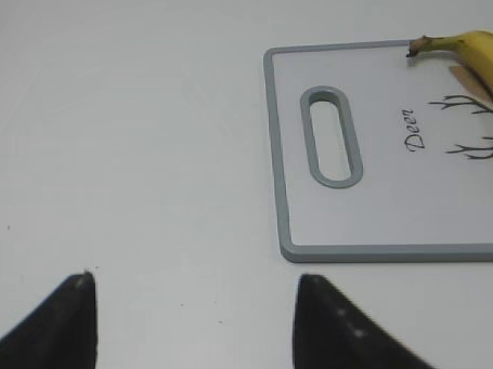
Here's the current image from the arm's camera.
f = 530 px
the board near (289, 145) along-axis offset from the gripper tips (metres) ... 0.319
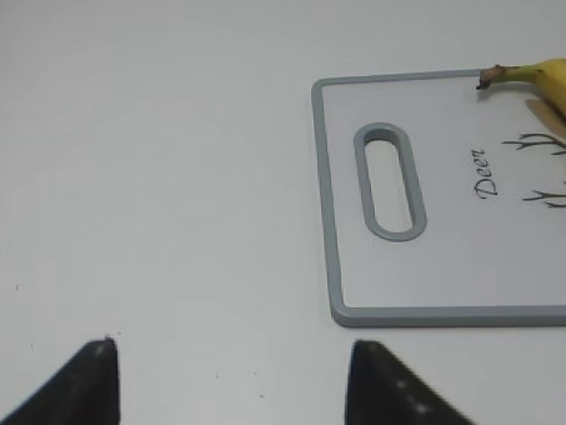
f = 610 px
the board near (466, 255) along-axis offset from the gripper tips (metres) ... 0.262
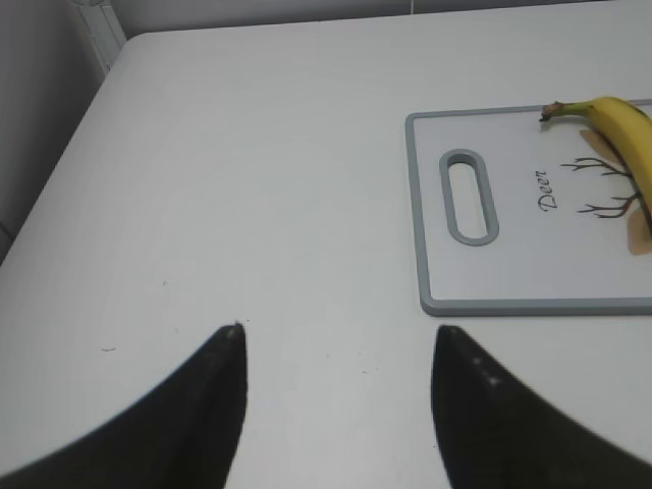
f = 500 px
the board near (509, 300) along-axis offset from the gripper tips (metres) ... 0.228
